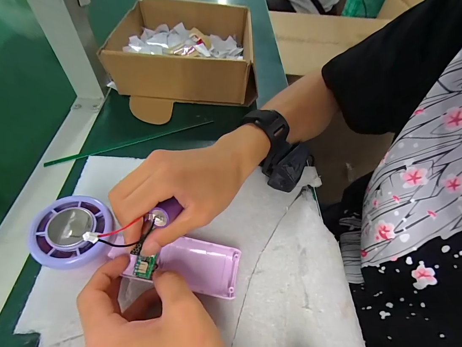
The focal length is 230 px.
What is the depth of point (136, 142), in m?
0.319
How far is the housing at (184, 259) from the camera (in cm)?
21.1
